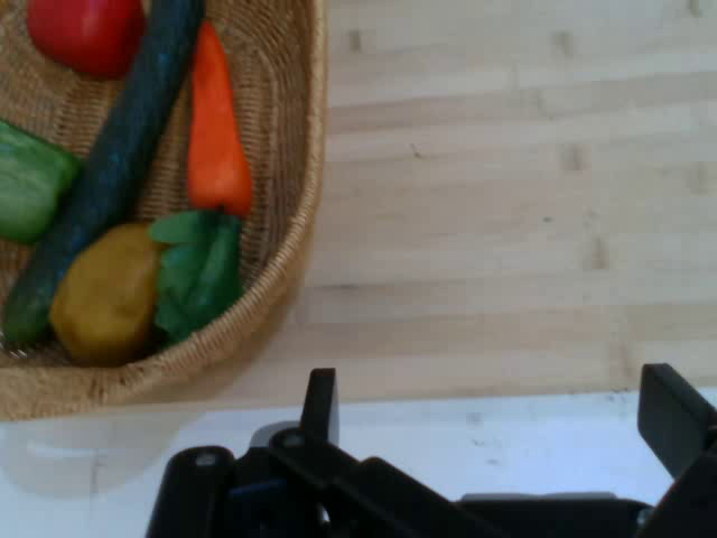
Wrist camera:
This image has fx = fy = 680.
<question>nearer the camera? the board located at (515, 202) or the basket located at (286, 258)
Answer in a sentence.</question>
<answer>The basket is closer.</answer>
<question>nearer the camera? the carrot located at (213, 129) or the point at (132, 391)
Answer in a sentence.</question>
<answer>The point at (132, 391) is closer.</answer>
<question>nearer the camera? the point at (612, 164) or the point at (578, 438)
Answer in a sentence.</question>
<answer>The point at (578, 438) is closer.</answer>
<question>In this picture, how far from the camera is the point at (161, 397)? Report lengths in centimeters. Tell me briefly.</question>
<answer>41.6 centimeters from the camera.</answer>
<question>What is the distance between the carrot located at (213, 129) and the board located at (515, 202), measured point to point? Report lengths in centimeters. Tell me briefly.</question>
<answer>Looks like 20.4 centimeters.</answer>
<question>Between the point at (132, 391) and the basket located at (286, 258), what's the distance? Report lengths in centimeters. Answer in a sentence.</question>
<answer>I get 10.3 centimeters.</answer>
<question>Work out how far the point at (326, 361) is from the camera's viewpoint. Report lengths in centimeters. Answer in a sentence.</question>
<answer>The camera is 41.3 centimeters from the point at (326, 361).</answer>
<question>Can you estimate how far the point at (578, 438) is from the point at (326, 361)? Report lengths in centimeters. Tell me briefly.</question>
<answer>Estimated: 15.0 centimeters.</answer>
